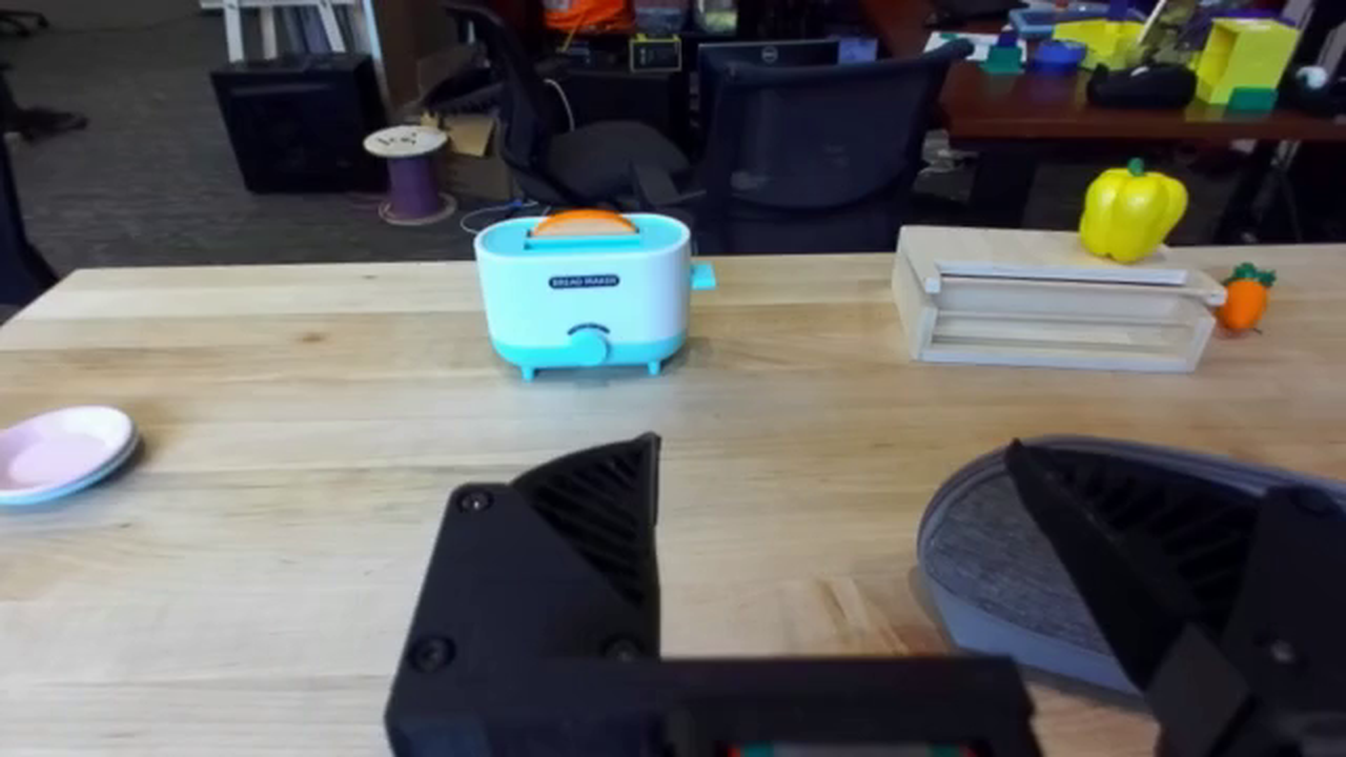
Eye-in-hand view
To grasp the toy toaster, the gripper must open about 9.8 centimetres.
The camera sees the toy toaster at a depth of 46.1 centimetres.
